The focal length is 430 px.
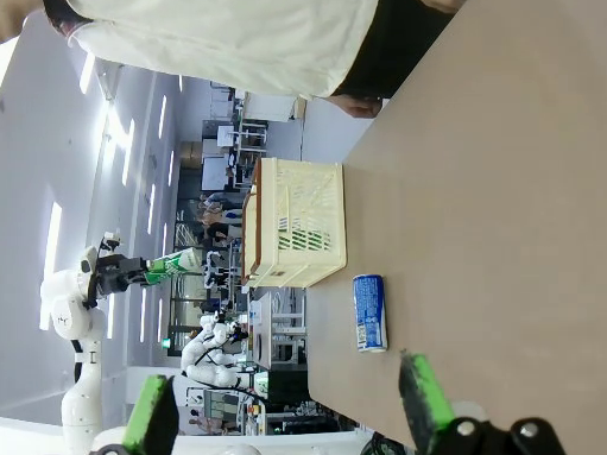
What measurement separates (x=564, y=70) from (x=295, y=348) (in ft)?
11.217

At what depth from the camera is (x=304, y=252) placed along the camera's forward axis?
0.941m

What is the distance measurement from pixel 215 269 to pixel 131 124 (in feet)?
6.388

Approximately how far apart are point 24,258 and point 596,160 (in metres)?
3.015

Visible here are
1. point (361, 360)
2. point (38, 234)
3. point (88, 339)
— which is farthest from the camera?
point (38, 234)

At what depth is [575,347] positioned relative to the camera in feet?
1.050

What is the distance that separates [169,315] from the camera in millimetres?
4833

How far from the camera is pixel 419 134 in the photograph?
0.649 metres

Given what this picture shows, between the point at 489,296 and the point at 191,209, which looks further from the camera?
the point at 191,209

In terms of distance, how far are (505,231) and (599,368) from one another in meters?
0.192

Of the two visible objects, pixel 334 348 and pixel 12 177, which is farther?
pixel 12 177

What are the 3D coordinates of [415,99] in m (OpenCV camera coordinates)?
(0.184, -0.213, 0.668)

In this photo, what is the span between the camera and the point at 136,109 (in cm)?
451.3

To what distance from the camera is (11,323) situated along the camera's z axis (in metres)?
2.207

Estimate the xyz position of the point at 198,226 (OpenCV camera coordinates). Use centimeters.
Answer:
(-122.9, -2.1, 491.7)

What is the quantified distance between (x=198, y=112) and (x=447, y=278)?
481.2cm

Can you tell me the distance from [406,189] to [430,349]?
0.265 metres

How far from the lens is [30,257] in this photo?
8.248 feet

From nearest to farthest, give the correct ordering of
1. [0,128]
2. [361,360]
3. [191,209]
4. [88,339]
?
[361,360] → [88,339] → [0,128] → [191,209]

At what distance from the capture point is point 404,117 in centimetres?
70.5

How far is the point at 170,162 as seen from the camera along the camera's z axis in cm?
485.8

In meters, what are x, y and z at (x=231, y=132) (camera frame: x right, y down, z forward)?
(-0.851, -1.130, 4.913)

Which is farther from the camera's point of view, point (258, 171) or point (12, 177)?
point (12, 177)
